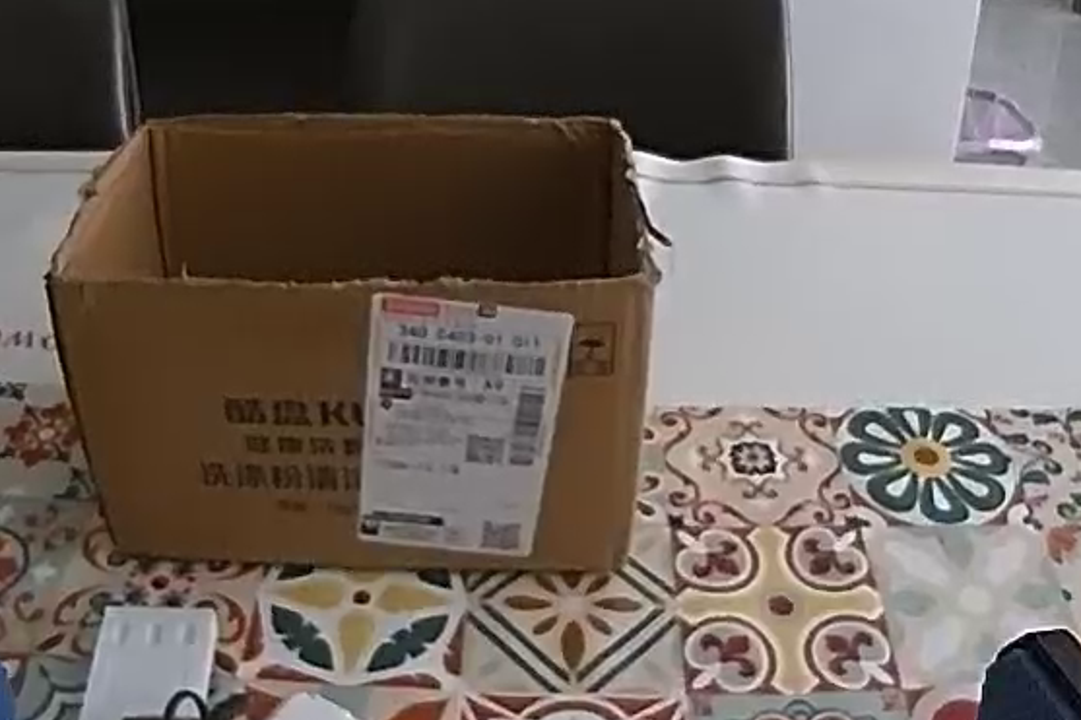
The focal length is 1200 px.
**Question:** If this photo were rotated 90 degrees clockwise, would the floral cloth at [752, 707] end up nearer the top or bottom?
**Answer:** Bottom

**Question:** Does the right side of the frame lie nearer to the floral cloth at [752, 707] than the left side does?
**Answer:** Yes

